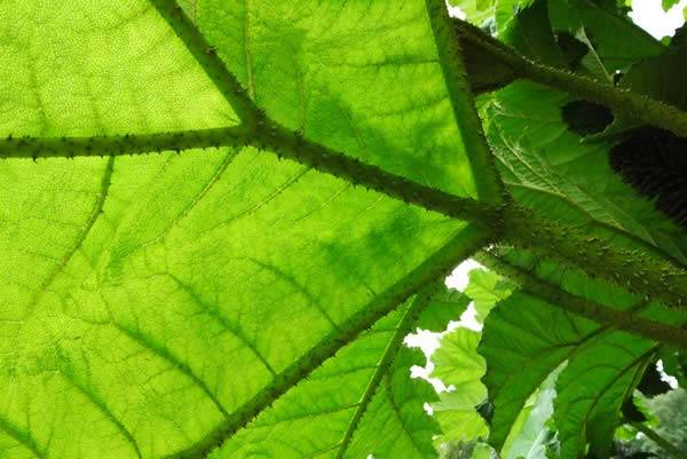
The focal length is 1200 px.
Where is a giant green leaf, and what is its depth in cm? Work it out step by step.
Location: (463, 385)
Edges: (458, 329), (462, 440)
Apparent size = sqrt((462 - 458)^2 + (440 - 329)^2) = 111 px
True size: about 45.0 cm
Distance from the camera = focal length * true size / apparent size = 1200 * 45.0 / 111 = 486.5 cm
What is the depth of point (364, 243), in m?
2.741
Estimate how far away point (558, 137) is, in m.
3.546
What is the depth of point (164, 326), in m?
2.666
